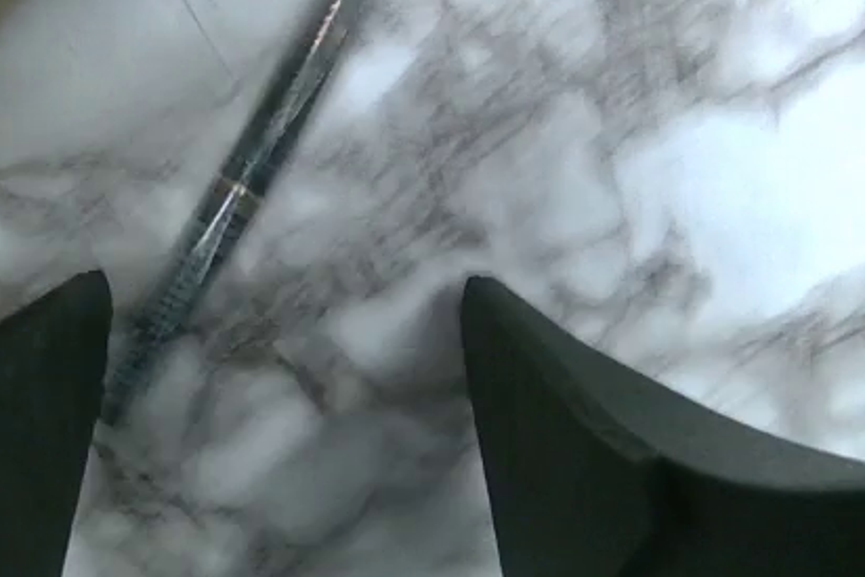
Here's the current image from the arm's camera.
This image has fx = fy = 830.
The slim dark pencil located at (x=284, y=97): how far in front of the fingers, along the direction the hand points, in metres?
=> 0.03 metres
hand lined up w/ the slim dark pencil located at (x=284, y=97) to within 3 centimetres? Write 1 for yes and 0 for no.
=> 1
